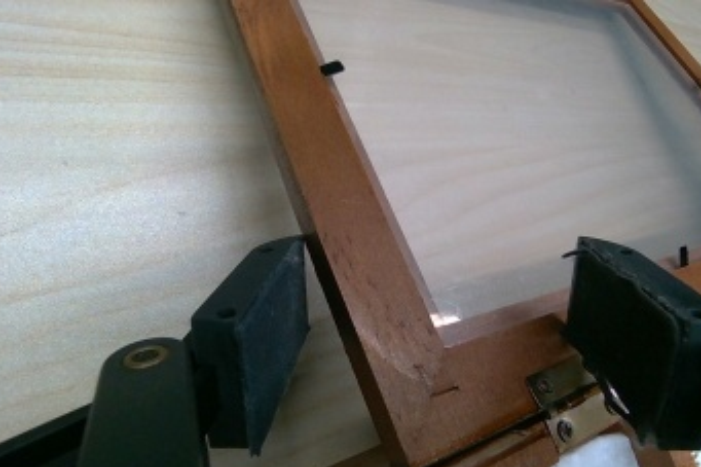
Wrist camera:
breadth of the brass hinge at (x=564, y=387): 0.012 meters.
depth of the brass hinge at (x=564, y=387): 0.094 meters.
